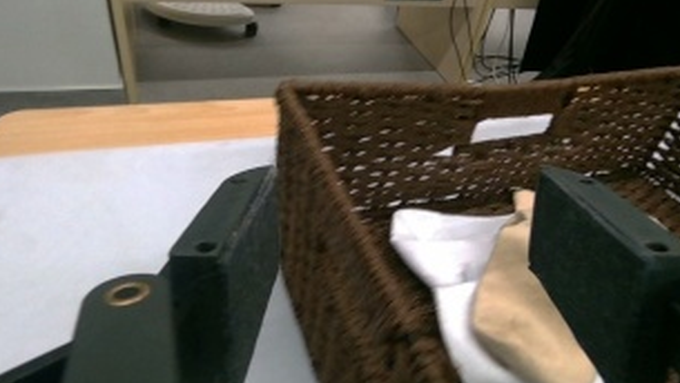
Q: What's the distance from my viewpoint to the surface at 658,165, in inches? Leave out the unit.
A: 17.6
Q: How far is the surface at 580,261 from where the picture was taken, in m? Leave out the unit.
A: 0.083
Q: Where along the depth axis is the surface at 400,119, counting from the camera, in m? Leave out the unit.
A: 0.325
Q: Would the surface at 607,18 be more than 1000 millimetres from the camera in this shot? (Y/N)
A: Y
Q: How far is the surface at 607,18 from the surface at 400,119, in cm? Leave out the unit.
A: 137.3
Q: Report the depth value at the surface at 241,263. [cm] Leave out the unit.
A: 7.7
